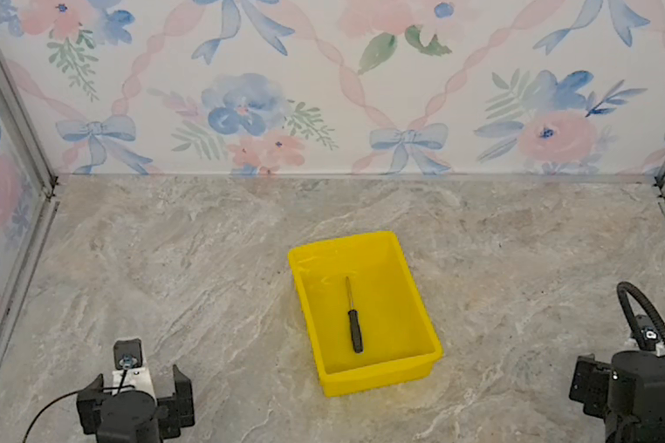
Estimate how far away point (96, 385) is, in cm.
82.2
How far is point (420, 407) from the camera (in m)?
0.944
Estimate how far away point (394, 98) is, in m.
1.130
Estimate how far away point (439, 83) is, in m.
1.099
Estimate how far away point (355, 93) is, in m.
1.116
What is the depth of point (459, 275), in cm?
109.2
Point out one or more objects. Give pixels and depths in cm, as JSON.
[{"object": "black screwdriver", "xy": [353, 314], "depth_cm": 102.6}, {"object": "yellow plastic bin", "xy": [401, 343], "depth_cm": 98.8}]
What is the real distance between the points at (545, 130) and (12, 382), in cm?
98.2
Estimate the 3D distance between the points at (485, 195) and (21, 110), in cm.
83.5
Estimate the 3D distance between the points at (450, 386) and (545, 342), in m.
0.172
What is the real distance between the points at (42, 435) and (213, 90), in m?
0.606
